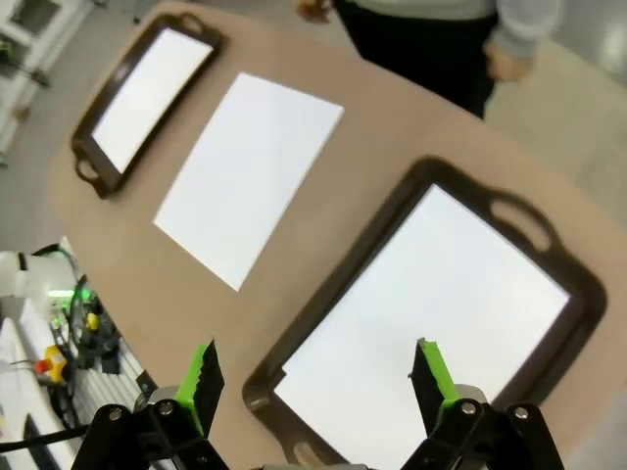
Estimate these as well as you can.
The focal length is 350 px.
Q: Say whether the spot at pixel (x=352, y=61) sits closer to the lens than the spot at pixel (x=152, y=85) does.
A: yes
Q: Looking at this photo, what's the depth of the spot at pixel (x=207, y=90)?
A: 22.2 inches
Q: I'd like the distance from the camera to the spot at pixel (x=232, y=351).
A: 18.4 inches
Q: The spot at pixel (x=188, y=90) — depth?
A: 22.7 inches
